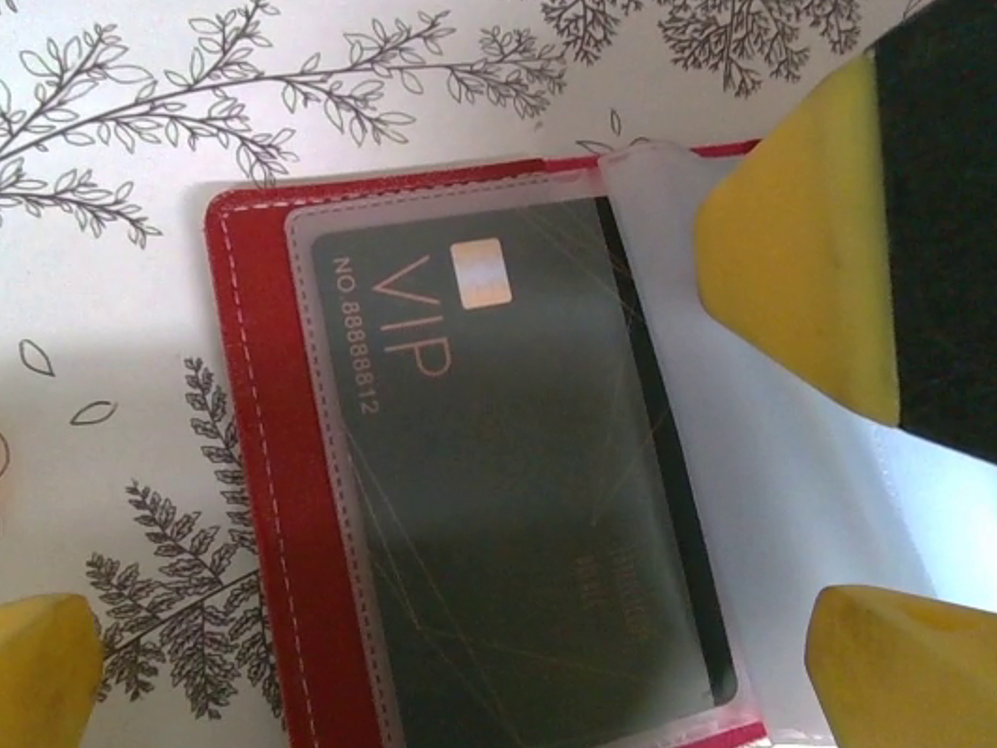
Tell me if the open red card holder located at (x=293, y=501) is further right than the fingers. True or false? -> false
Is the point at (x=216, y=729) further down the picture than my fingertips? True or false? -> true
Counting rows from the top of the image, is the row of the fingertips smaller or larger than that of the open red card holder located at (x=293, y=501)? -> larger
